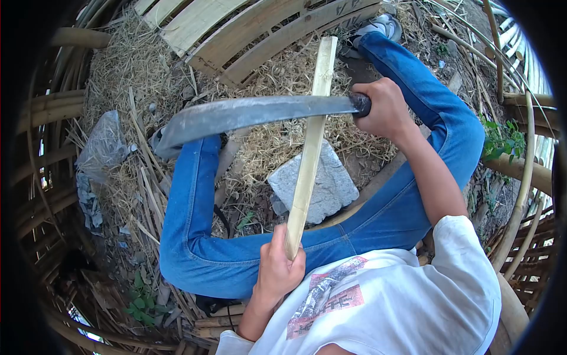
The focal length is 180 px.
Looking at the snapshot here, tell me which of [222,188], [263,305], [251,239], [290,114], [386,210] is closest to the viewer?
[290,114]

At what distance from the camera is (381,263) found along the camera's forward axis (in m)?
0.31

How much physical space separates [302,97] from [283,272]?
249 mm

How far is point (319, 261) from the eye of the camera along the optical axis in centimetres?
37.3

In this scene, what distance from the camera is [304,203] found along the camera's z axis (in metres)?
0.26

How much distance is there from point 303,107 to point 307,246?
291 mm

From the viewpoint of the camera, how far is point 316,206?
0.50m

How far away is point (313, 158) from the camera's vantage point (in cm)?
24.9

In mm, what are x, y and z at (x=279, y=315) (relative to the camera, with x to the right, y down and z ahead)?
(-15, 235, 262)

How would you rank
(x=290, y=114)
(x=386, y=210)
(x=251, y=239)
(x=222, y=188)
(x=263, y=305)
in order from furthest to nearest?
(x=222, y=188) > (x=251, y=239) > (x=386, y=210) > (x=263, y=305) > (x=290, y=114)

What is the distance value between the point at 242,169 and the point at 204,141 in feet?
0.47

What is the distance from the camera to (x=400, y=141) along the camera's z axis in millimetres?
240

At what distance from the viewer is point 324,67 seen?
225 millimetres

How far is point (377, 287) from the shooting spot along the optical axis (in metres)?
0.20

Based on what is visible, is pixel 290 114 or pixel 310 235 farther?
pixel 310 235

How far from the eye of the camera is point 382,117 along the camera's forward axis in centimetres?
22.6

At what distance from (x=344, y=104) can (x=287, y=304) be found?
343 millimetres

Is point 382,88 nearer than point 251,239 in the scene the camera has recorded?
Yes

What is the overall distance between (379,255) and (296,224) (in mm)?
196

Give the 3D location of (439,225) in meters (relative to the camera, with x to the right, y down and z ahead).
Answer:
(0.255, 0.071, 0.221)

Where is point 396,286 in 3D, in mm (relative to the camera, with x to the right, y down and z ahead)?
(142, 135, 179)

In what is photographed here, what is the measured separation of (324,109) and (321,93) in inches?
1.61

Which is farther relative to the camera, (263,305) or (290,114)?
(263,305)
